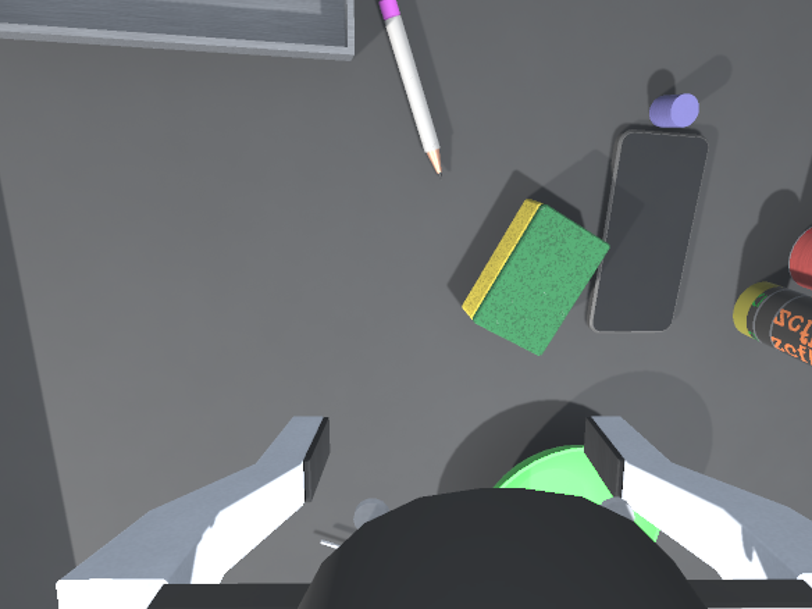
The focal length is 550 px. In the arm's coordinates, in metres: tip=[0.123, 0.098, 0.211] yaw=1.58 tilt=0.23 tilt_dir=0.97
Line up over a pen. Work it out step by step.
Pen: at (410, 79)
Where the gripper would land: (373, 256)
Gap right in the picture ≈ 0.024 m
Gap up in the picture ≈ 0.110 m
Picture right, in the arm's axes = (cos(yaw), sin(yaw)) = (cos(1.58), sin(1.58)) = (-0.009, 1.000)
Picture up, in the arm's axes = (-sin(yaw), cos(yaw)) = (-1.000, -0.009)
Move = gap right * picture right + gap up * picture up = 0.024 * (-0.009, 1.000) + 0.110 * (-1.000, -0.009) = (-0.110, 0.023) m
Goal = tip + move = (0.123, 0.098) + (-0.110, 0.023) = (0.013, 0.121) m
Length of the move = sqrt((-0.110)^2 + 0.023^2) = 0.112 m
Already lined up (within 0.02 m)? 0.112 >= 0.02, so no
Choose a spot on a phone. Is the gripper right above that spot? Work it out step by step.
Phone: at (645, 230)
Where the gripper would land: (373, 256)
Gap right in the picture ≈ 0.196 m
Gap up in the picture ≈ 0.015 m
Picture right, in the arm's axes = (cos(yaw), sin(yaw)) = (cos(1.58), sin(1.58)) = (-0.009, 1.000)
Picture up, in the arm's axes = (-sin(yaw), cos(yaw)) = (-1.000, -0.009)
Move = gap right * picture right + gap up * picture up = 0.196 * (-0.009, 1.000) + 0.015 * (-1.000, -0.009) = (-0.017, 0.196) m
Goal = tip + move = (0.123, 0.098) + (-0.017, 0.196) = (0.106, 0.294) m
Length of the move = sqrt((-0.017)^2 + 0.196^2) = 0.197 m
Lined up (within 0.02 m)? 0.197 >= 0.02, so no
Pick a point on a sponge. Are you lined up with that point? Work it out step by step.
Sponge: at (534, 277)
Where the gripper would land: (373, 256)
Gap right in the picture ≈ 0.103 m
Gap up in the picture ≈ -0.010 m
Picture right, in the arm's axes = (cos(yaw), sin(yaw)) = (cos(1.58), sin(1.58)) = (-0.009, 1.000)
Picture up, in the arm's axes = (-sin(yaw), cos(yaw)) = (-1.000, -0.009)
Move = gap right * picture right + gap up * picture up = 0.103 * (-0.009, 1.000) + (-0.010) * (-1.000, -0.009) = (0.009, 0.103) m
Goal = tip + move = (0.123, 0.098) + (0.009, 0.103) = (0.132, 0.201) m
Length of the move = sqrt(0.009^2 + 0.103^2) = 0.103 m
Lined up (within 0.02 m)? 0.103 >= 0.02, so no
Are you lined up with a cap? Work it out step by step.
Cap: at (675, 110)
Where the gripper would land: (373, 256)
Gap right in the picture ≈ 0.195 m
Gap up in the picture ≈ 0.096 m
Picture right, in the arm's axes = (cos(yaw), sin(yaw)) = (cos(1.58), sin(1.58)) = (-0.009, 1.000)
Picture up, in the arm's axes = (-sin(yaw), cos(yaw)) = (-1.000, -0.009)
Move = gap right * picture right + gap up * picture up = 0.195 * (-0.009, 1.000) + 0.096 * (-1.000, -0.009) = (-0.098, 0.194) m
Goal = tip + move = (0.123, 0.098) + (-0.098, 0.194) = (0.025, 0.292) m
Length of the move = sqrt((-0.098)^2 + 0.194^2) = 0.217 m
Lined up (within 0.02 m)? 0.217 >= 0.02, so no
